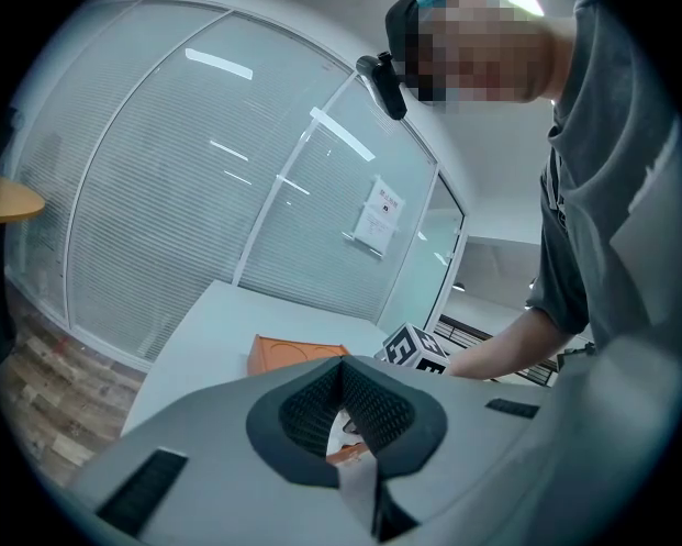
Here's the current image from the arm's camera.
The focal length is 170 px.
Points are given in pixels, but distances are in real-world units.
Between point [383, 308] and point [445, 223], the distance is 116.4 centimeters.
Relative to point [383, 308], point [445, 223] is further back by 29.1 centimeters.
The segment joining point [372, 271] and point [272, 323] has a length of 77.8 centimeters.
